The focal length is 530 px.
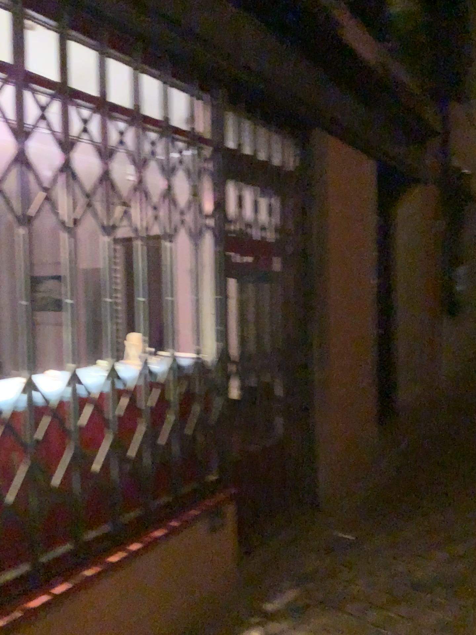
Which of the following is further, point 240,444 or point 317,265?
point 317,265

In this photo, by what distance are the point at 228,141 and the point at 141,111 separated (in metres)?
0.46

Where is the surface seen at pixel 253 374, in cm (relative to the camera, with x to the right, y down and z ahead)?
(8, 34, 278)

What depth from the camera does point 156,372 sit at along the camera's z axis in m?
2.05

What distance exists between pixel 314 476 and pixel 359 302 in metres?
1.28

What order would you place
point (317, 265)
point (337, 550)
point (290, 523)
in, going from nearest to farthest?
point (337, 550), point (290, 523), point (317, 265)

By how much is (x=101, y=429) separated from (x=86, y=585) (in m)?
0.48

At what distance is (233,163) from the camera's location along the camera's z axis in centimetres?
247

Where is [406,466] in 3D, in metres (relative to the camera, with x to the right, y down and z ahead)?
(1.14, 1.05, 3.56)

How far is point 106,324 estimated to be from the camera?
3586 mm

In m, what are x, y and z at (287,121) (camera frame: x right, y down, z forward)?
(0.27, -1.02, 2.86)

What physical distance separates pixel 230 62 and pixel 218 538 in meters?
2.04

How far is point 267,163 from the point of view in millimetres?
2713

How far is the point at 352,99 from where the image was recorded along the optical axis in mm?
3445

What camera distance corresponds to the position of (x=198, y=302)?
7.40ft

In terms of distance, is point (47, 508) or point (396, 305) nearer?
point (47, 508)

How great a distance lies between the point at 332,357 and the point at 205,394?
122 cm

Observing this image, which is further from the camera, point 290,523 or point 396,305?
point 396,305

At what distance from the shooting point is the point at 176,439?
2.13 metres

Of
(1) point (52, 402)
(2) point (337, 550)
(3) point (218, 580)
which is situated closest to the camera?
(1) point (52, 402)

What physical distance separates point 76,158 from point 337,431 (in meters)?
2.40

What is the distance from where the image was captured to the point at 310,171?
10.0 feet

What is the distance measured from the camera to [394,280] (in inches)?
179
